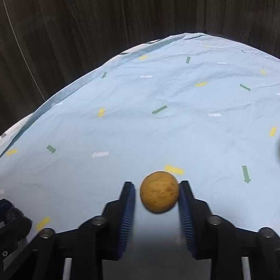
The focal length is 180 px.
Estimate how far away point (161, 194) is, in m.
0.105
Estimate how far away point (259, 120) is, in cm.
16.3
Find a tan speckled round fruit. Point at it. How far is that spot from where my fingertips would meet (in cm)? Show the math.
Where the fingertips would meet: pixel (156, 189), depth ≈ 12.9 cm
Tan speckled round fruit: pixel (159, 195), depth ≈ 10.5 cm
Forward = object depth - fingertip depth = 10.5 - 12.9 = -2.4 cm
Right of the fingertips ≈ 0.1 cm
Down from the fingertips ≈ -0.3 cm
Total distance = √(forward² + right² + down²) = √((-2.4)² + 0.1² + (-0.3)²) = 2.4 cm
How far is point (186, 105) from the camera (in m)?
0.177
